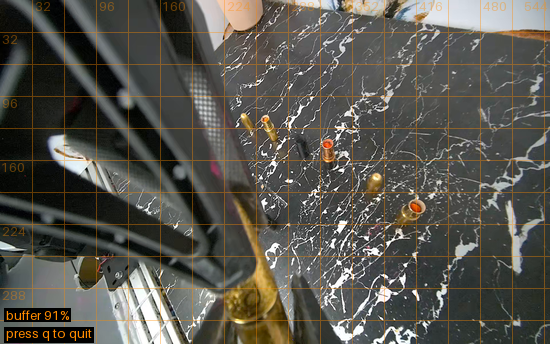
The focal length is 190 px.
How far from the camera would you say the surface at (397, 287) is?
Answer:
24.6 centimetres
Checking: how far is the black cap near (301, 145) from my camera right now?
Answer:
35.2 centimetres
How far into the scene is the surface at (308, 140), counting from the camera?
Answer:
37.6 centimetres
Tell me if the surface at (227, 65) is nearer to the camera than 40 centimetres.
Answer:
no
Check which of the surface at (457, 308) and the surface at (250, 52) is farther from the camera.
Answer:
the surface at (250, 52)
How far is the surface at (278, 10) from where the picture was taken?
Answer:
58.4 centimetres
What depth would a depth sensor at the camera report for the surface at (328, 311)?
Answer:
26.0 centimetres
